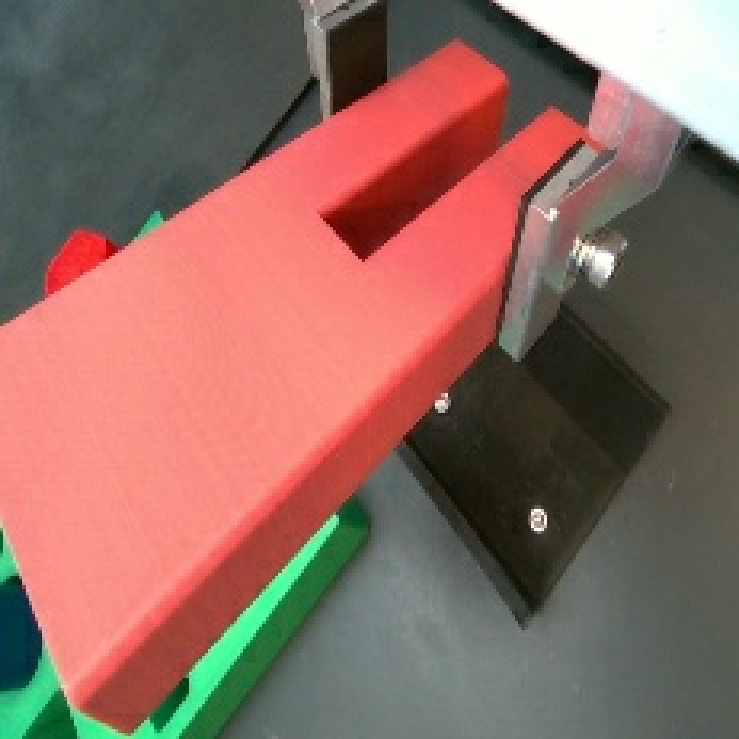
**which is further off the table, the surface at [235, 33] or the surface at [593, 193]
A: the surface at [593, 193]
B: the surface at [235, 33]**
A: the surface at [593, 193]

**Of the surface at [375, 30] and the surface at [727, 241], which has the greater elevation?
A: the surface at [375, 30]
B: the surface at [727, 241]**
A: the surface at [375, 30]

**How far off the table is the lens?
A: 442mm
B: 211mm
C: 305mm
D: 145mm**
C: 305mm

